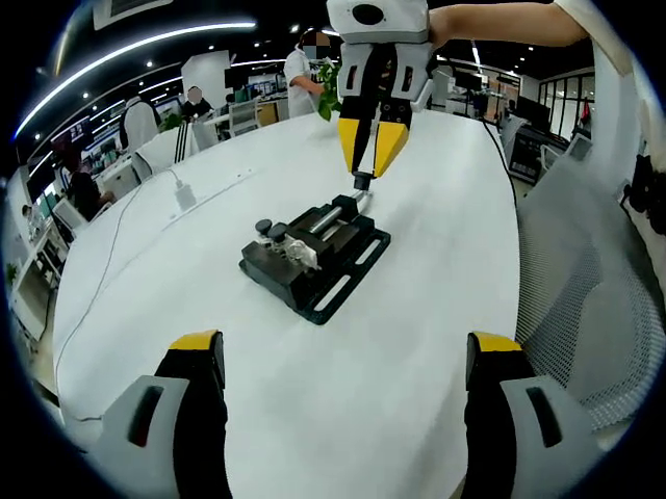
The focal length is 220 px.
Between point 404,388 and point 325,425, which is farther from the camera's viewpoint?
point 404,388

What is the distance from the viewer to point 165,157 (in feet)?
2.425

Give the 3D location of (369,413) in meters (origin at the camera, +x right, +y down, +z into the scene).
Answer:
(0.022, 0.132, 0.129)

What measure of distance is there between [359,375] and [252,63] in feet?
20.490

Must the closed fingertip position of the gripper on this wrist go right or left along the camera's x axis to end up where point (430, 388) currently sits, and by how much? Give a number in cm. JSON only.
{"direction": "right", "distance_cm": 6.9}

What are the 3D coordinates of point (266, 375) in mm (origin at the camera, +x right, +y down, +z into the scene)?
(-64, 116, 155)

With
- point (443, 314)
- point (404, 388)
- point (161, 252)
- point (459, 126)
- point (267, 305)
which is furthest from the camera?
point (459, 126)

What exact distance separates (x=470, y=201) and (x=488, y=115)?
17.523 ft

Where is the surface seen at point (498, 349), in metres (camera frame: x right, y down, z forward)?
(0.072, 0.050, 0.072)

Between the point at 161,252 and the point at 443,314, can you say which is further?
the point at 161,252

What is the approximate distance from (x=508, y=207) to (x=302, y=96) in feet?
5.545

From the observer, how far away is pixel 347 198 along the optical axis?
0.924 ft

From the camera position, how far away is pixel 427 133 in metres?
0.769

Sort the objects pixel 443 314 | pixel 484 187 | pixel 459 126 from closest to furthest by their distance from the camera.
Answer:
pixel 443 314
pixel 484 187
pixel 459 126

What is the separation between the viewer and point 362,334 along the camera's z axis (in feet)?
0.610

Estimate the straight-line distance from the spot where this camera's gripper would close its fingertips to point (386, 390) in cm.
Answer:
7.5

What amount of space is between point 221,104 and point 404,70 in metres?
4.876

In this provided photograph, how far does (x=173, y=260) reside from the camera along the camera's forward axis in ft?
0.886

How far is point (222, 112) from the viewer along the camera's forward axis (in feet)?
9.345

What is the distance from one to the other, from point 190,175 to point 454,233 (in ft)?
2.441

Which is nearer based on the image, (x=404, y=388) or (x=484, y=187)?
(x=404, y=388)

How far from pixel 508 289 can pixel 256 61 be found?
628.0 cm

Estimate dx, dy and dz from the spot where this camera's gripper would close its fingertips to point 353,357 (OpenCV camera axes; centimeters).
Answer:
(0.7, 4.1, 5.4)

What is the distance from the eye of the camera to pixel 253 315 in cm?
20.3

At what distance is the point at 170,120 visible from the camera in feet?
6.304

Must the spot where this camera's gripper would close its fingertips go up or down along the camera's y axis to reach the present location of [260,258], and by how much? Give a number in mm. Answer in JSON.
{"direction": "up", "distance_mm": 42}

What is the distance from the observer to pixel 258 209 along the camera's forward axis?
0.361 metres
